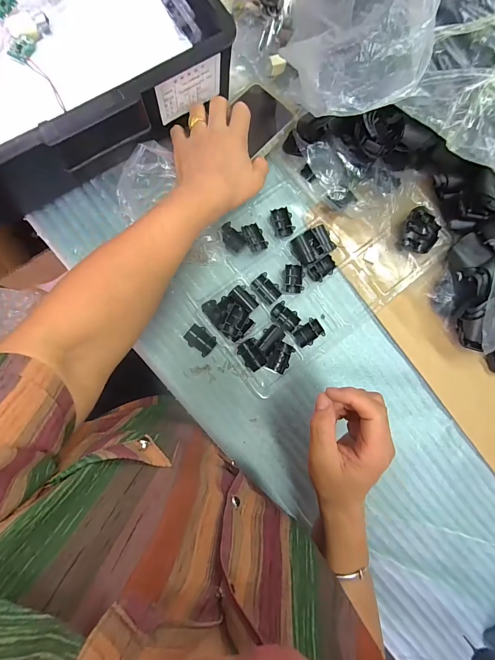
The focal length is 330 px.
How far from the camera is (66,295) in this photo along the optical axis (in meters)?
0.263

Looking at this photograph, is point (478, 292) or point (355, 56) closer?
point (355, 56)

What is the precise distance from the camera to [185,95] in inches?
14.33

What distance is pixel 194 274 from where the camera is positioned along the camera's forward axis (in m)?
0.416

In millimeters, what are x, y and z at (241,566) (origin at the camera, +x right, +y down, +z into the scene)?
(-4, 158, 218)

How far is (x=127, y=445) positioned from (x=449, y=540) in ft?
1.437

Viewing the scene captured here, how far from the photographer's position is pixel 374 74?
287 millimetres

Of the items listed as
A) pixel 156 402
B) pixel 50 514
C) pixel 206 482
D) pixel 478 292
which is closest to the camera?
pixel 50 514

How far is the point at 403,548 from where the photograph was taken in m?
0.422

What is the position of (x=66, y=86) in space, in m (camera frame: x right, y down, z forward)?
(-0.184, -0.249, 0.332)

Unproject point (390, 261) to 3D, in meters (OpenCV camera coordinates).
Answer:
(0.198, -0.095, 0.451)

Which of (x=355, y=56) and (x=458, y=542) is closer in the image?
(x=355, y=56)

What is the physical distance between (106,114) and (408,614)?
663mm

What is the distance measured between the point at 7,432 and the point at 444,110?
473 millimetres

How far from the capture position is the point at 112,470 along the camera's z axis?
0.758 feet

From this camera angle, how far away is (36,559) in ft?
0.538

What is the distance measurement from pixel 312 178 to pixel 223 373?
27.8 cm

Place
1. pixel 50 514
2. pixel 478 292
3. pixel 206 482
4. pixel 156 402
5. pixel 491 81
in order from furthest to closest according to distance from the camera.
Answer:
1. pixel 156 402
2. pixel 478 292
3. pixel 491 81
4. pixel 206 482
5. pixel 50 514

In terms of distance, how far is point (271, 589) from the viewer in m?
0.217

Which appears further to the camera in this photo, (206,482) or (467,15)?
(467,15)

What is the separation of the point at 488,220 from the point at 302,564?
443 millimetres

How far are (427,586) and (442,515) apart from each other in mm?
91

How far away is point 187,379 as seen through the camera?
408 millimetres
